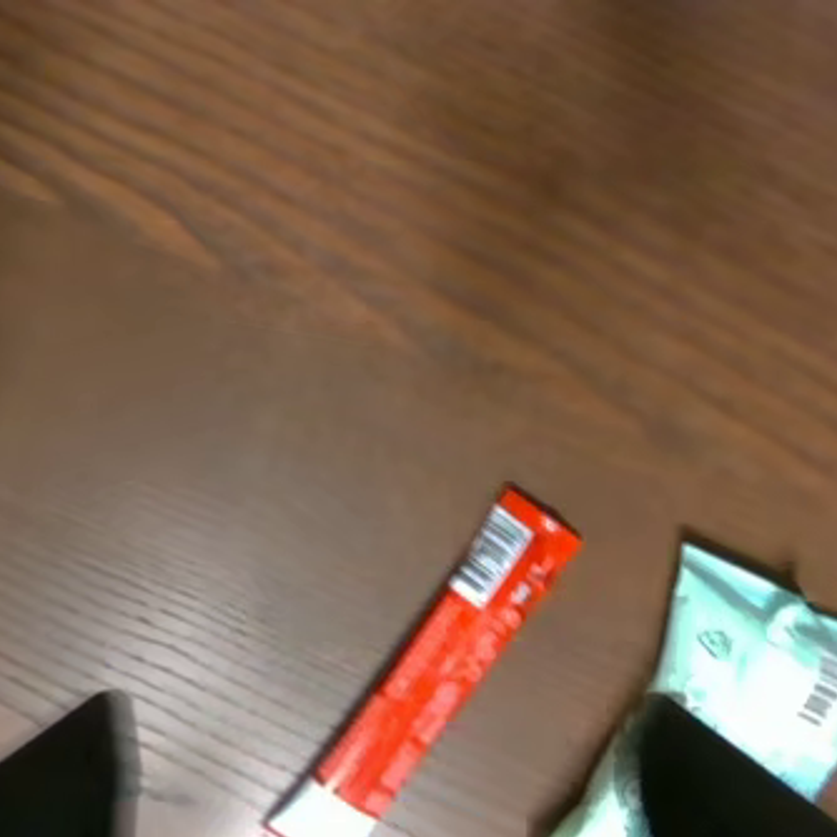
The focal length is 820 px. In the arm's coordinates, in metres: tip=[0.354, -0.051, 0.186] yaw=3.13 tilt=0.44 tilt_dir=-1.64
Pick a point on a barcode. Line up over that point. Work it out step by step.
Barcode: at (502, 540)
Going straight down, the gripper lands at: (354, 537)
Error right in the image ≈ 0.051 m
Error up in the image ≈ 0.001 m
Image right, in the arm's axes = (cos(yaw), sin(yaw)) = (cos(3.13), sin(3.13)) = (-1.000, 0.012)
Image up, in the arm's axes = (-sin(yaw), cos(yaw)) = (-0.012, -1.000)
Move = error right × image right + error up × image up = 0.051 × (-1.000, 0.012) + 0.001 × (-0.012, -1.000) = (-0.051, 0.000) m
New position = tip + move = (0.354, -0.051) + (-0.051, 0.000) = (0.303, -0.051) m
Distance to move = √((-0.051)² + 0.000²) = 0.051 m
Lined up before moving (within 0.02 m)? 0.051 ≥ 0.02, so no
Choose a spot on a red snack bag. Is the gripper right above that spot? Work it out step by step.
Red snack bag: at (319, 828)
Going straight down, the gripper lands at: (354, 537)
Error right in the image ≈ -0.012 m
Error up in the image ≈ -0.103 m
Image right, in the arm's axes = (cos(yaw), sin(yaw)) = (cos(3.13), sin(3.13)) = (-1.000, 0.012)
Image up, in the arm's axes = (-sin(yaw), cos(yaw)) = (-0.012, -1.000)
Move = error right × image right + error up × image up = -0.012 × (-1.000, 0.012) + (-0.103) × (-0.012, -1.000) = (0.013, 0.103) m
New position = tip + move = (0.354, -0.051) + (0.013, 0.103) = (0.367, 0.052) m
Distance to move = √(0.013² + 0.103²) = 0.104 m
Lined up (within 0.02 m)? 0.104 ≥ 0.02, so no
